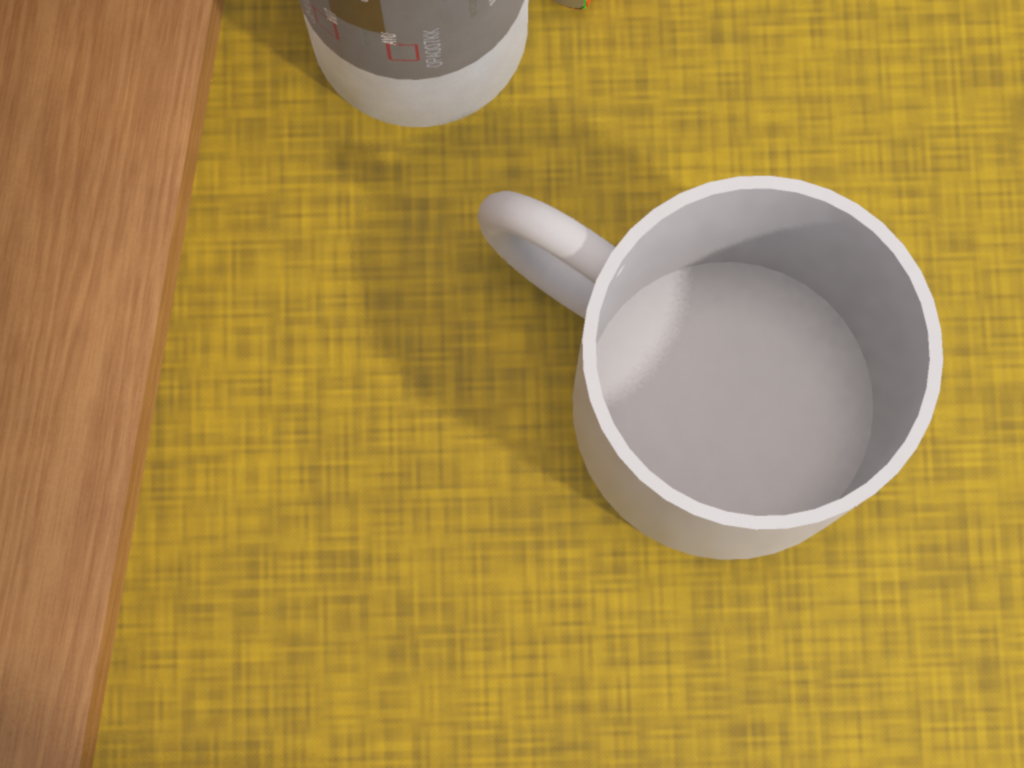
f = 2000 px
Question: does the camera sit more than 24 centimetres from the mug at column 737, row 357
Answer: yes

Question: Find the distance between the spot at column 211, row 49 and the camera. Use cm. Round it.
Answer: 54 centimetres

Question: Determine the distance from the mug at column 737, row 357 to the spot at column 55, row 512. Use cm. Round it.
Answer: 18 centimetres

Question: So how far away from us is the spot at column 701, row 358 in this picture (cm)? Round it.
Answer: 53 centimetres

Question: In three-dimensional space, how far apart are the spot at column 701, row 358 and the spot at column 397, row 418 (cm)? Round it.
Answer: 8 centimetres

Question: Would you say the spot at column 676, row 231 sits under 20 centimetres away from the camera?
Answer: no

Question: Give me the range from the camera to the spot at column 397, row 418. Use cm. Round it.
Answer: 53 centimetres

